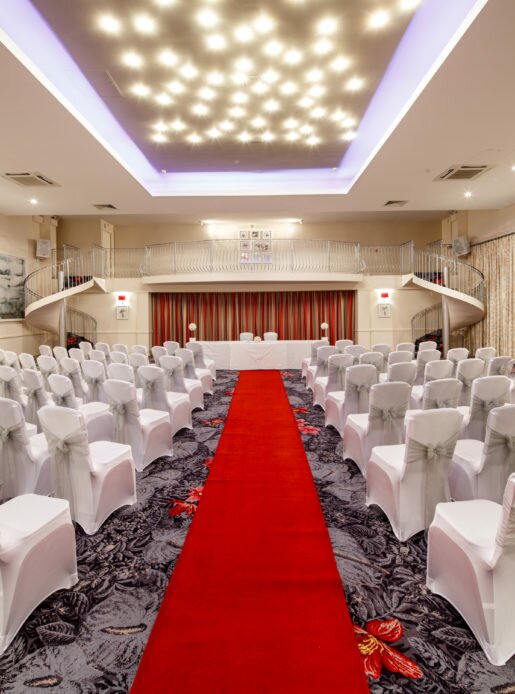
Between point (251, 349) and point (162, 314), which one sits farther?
point (162, 314)

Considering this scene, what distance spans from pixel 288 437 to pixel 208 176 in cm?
748

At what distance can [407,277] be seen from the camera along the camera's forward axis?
12883 millimetres

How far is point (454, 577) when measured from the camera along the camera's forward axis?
2.08 meters

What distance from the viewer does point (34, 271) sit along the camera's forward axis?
42.2 ft

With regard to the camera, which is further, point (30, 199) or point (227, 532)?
point (30, 199)

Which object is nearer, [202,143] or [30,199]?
[202,143]

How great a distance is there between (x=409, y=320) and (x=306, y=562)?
40.6 feet

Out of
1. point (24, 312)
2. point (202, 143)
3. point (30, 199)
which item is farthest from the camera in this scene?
point (24, 312)

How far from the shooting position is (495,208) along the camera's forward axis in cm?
1145

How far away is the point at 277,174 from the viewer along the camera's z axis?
1015cm

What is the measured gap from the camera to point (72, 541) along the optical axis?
2.33m

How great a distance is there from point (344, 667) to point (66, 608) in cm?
140

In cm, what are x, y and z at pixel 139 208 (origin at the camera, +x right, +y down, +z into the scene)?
(-304, -357, 1098)

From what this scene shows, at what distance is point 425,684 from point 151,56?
6674mm

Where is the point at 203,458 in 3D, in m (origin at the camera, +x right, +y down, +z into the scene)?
(-0.55, 1.14, 4.37)

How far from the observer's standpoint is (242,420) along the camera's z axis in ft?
19.4

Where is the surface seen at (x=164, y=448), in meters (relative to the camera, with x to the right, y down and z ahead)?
(-0.96, 1.05, 4.41)

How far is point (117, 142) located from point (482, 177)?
7198 mm

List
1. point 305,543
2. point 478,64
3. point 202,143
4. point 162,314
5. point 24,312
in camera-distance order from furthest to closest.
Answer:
point 162,314
point 24,312
point 202,143
point 478,64
point 305,543

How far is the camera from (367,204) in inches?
424

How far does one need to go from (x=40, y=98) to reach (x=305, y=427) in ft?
17.5

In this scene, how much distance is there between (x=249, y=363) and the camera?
11.3 meters
